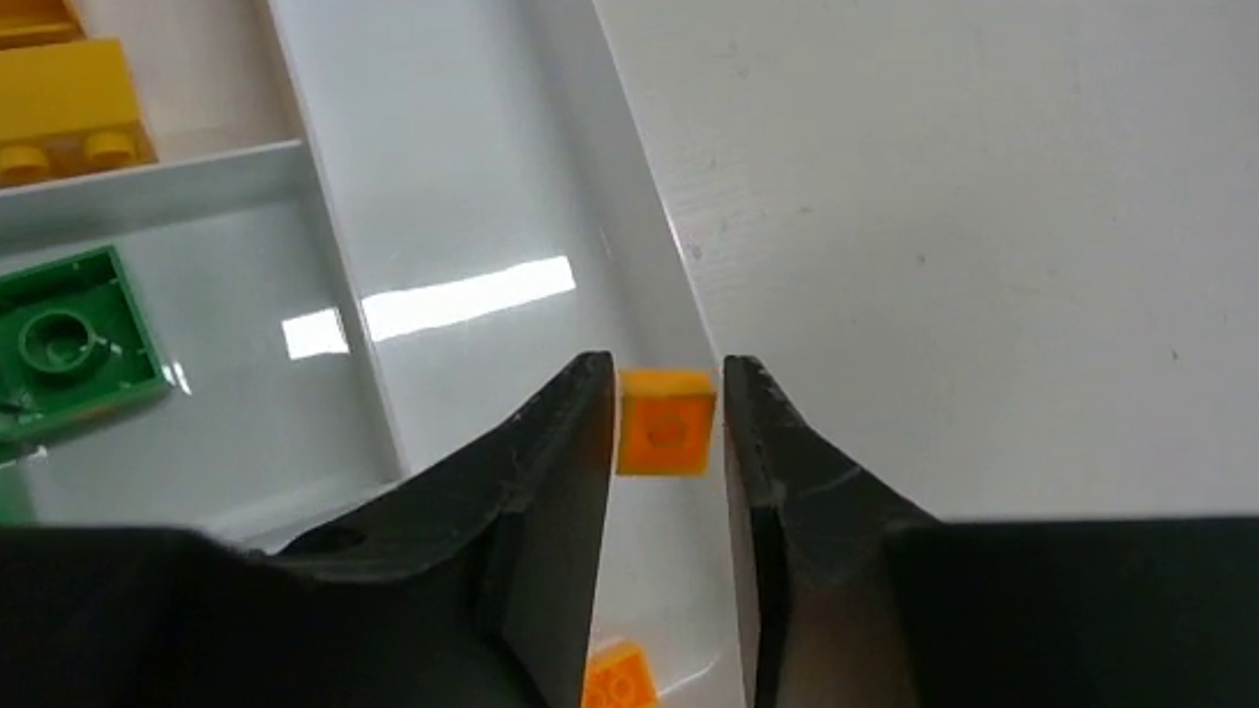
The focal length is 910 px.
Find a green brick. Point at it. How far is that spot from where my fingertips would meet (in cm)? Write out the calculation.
Where the fingertips would meet: at (680, 374), depth ≈ 14.9 cm
Green brick: at (61, 344), depth ≈ 18.8 cm
Forward = object depth − fingertip depth = 18.8 − 14.9 = 3.9 cm
Right of the fingertips ≈ -13.2 cm
Down from the fingertips ≈ -0.2 cm
Distance = √(forward² + right² + down²) = √(3.9² + (-13.2)² + (-0.2)²) = 13.8 cm
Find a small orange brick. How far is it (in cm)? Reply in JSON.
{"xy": [667, 423], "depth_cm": 14.8}
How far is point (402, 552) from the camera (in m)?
0.070
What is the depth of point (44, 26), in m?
0.191
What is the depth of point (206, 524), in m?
0.207
